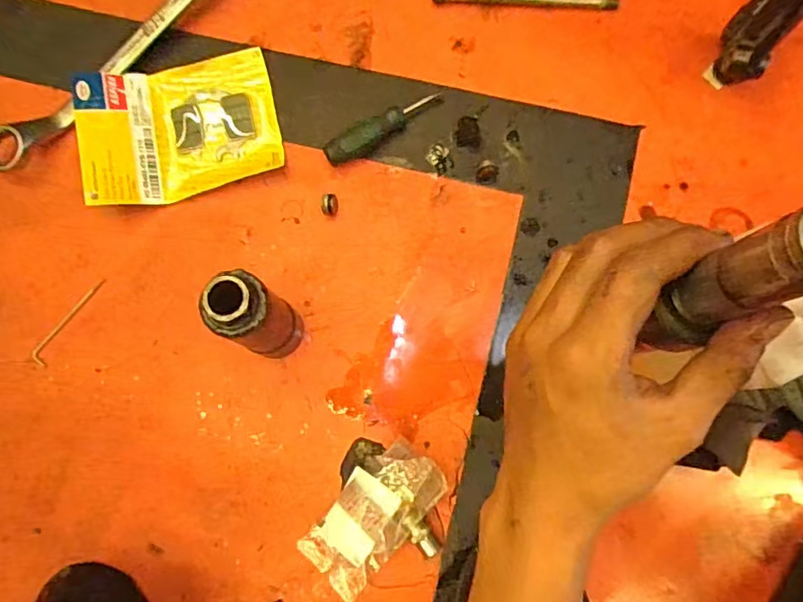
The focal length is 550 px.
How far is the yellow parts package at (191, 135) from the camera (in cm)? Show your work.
Edges: (78, 147), (277, 115)
True size ~ 20.9 cm
Size in the image = sqrt((277 - 78)**2 + (147 - 115)**2) = 202 px
Depth = focal length * true size / size in the image = 550 * 20.9 / 202 = 56.9 cm
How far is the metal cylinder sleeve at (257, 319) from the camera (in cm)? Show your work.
Edges: (204, 289), (302, 338)
True size ~ 9.1 cm
Size in the image = sqrt((302 - 204)**2 + (338 - 289)**2) = 110 px
Depth = focal length * true size / size in the image = 550 * 9.1 / 110 = 45.5 cm
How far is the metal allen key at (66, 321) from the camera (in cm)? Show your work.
Edges: (100, 280), (39, 366)
True size ~ 10.3 cm
Size in the image = sqrt((100 - 39)**2 + (366 - 280)**2) = 105 px
Depth = focal length * true size / size in the image = 550 * 10.3 / 105 = 54.0 cm
